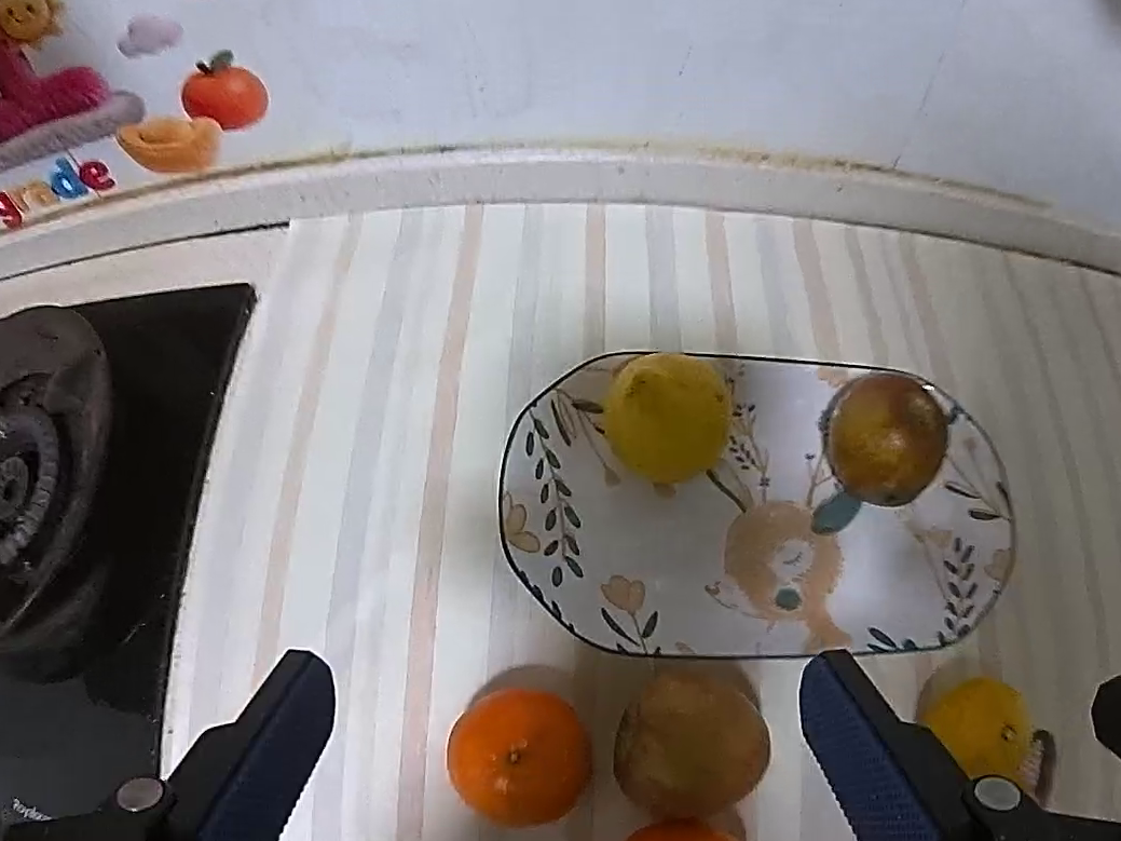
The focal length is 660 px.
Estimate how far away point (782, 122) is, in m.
0.359
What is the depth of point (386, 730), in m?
0.297
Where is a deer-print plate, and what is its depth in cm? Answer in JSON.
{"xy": [753, 559], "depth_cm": 32.0}
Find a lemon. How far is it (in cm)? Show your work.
Location: (669, 404)
Edge pixels: (666, 353), (666, 483)
Size in the image = 483 - 353 = 130 px
Physical size ≈ 6.0 cm
Depth = focal length · physical size / size in the image = 660 · 6.0 / 130 = 30.5 cm
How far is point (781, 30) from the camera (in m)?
0.294
